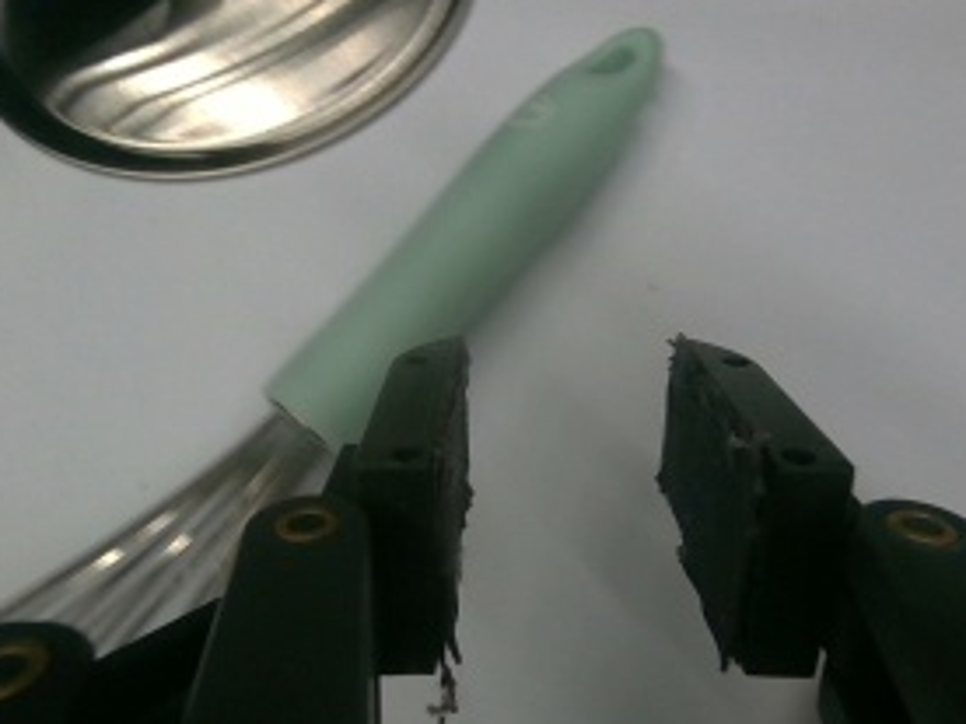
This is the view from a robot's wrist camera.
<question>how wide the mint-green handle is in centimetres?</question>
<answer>2.4 cm</answer>
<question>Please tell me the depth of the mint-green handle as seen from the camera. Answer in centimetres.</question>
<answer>17.0 cm</answer>
